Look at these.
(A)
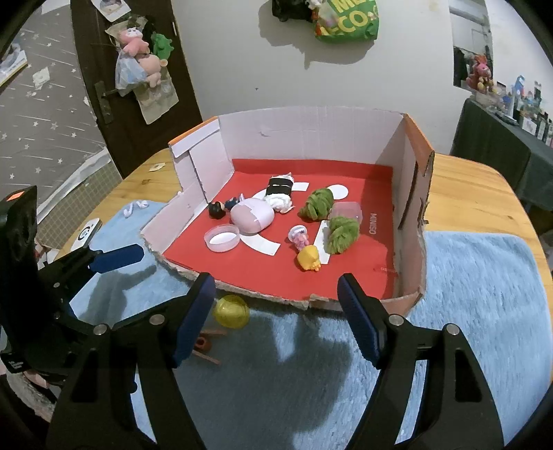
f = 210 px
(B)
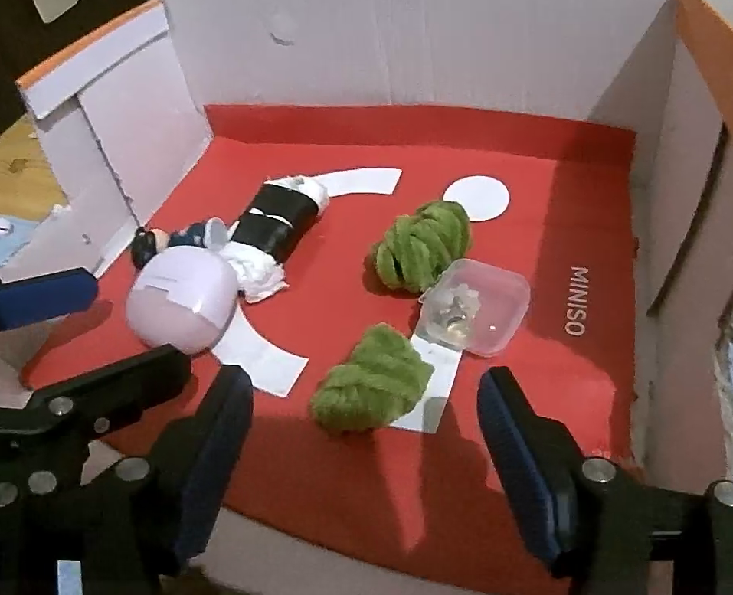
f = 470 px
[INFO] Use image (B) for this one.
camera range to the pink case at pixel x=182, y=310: 169 mm
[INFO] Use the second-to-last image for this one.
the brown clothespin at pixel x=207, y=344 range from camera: 155 mm
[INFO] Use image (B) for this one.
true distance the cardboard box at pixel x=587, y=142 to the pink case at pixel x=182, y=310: 200 mm
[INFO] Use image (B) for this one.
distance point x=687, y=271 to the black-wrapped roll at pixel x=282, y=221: 162 mm
